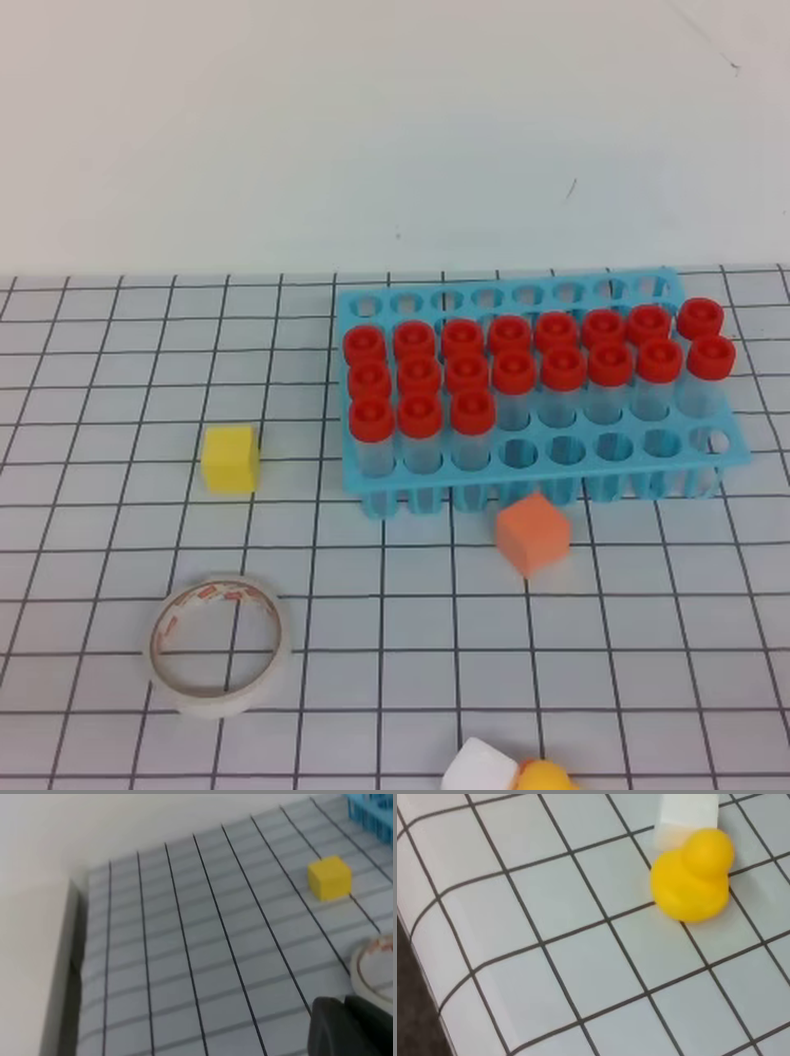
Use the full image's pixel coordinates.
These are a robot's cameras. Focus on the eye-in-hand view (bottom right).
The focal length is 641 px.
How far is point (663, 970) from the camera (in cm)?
34.3
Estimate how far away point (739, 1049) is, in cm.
33.4
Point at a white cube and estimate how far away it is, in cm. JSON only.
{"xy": [685, 813], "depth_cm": 36.3}
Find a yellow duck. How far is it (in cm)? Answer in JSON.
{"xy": [692, 879], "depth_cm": 34.7}
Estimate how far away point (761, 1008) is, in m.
0.348
